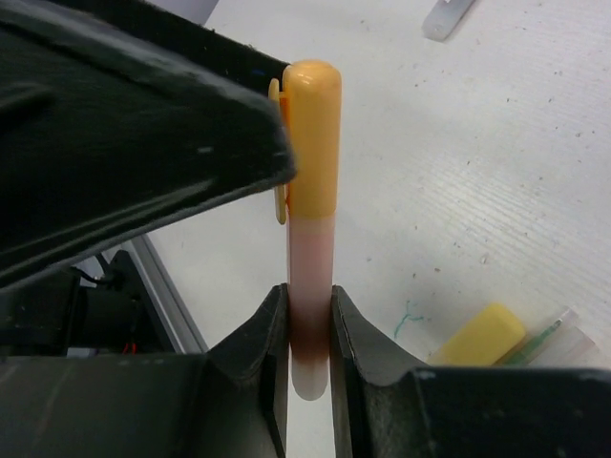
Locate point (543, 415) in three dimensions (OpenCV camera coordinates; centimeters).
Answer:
(1.9, 1.5, 3.1)

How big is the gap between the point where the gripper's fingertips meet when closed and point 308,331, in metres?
0.030

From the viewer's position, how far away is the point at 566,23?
23.2 centimetres

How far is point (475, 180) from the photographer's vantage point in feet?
0.789

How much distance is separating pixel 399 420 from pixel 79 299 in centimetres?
40.0

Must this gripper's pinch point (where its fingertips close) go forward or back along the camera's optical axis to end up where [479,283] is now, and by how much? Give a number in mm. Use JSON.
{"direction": "forward", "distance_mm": 74}

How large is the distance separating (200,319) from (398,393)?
356mm

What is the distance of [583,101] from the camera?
215 millimetres

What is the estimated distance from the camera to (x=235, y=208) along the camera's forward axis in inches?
14.89

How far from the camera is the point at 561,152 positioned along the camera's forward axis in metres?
0.215

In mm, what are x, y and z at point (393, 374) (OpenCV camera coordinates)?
(14, 25, 67)

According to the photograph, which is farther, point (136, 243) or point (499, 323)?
point (136, 243)

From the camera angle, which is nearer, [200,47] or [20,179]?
[20,179]

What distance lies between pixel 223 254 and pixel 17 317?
0.174m

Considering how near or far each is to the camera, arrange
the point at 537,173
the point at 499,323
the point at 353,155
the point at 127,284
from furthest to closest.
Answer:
the point at 127,284 > the point at 353,155 > the point at 537,173 > the point at 499,323

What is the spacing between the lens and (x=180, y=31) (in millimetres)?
109

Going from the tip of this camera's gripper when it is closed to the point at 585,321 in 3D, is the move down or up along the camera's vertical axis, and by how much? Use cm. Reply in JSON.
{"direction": "down", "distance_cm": 2.6}

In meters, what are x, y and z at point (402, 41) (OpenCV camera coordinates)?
(0.073, -0.159, 0.306)

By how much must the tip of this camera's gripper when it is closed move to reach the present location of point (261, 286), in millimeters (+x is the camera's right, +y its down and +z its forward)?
(-44, 27, 180)

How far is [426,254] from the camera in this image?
24.7 cm

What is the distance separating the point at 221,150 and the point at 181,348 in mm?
352

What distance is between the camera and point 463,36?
0.273 metres

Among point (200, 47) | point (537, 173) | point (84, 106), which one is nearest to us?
point (84, 106)

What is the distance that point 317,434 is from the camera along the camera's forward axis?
26.0 centimetres

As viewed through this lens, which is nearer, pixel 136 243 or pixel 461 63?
pixel 461 63

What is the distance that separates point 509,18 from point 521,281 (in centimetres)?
18.2

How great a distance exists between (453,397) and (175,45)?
0.117m
